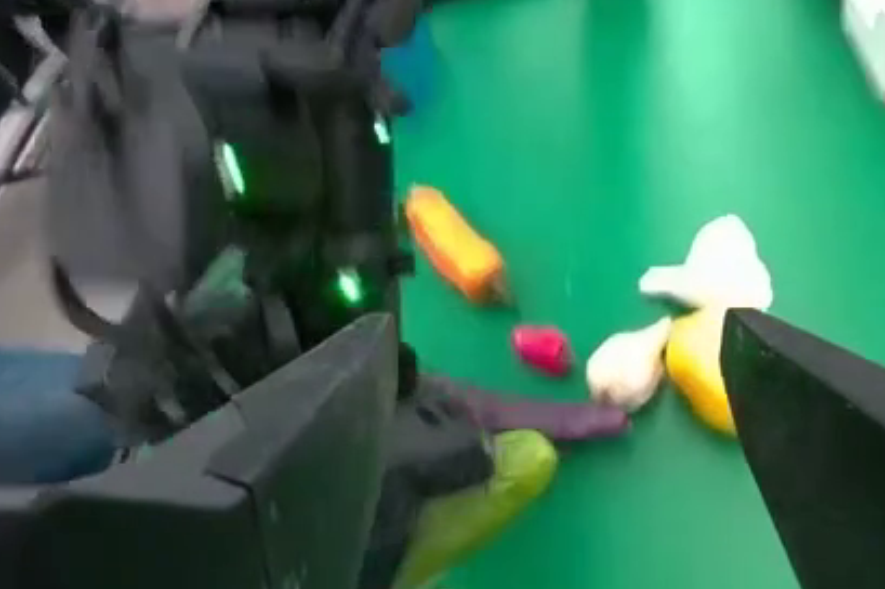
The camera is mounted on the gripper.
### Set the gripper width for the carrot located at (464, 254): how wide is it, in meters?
~0.038 meters

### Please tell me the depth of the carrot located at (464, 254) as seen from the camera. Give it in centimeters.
~46.9 centimeters

